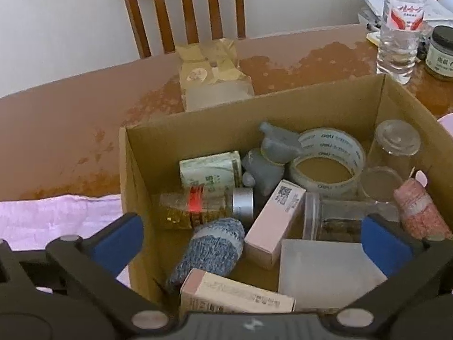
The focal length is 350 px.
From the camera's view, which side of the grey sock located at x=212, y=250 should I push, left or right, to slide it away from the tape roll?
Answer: right
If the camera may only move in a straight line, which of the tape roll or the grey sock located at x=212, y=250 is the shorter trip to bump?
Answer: the grey sock
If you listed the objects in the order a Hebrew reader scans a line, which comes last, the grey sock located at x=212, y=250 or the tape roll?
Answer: the grey sock
